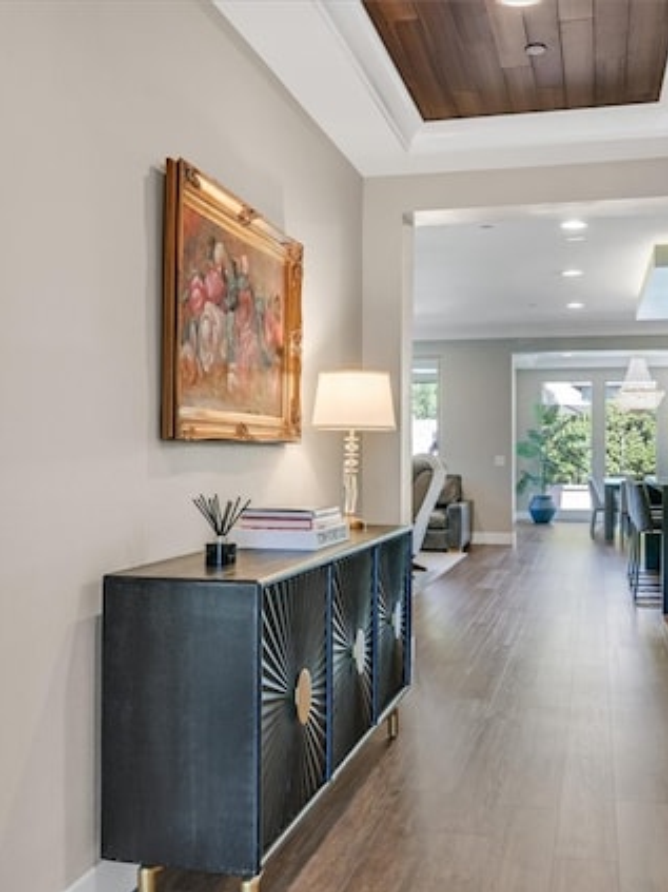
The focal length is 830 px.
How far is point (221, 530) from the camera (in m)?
2.384
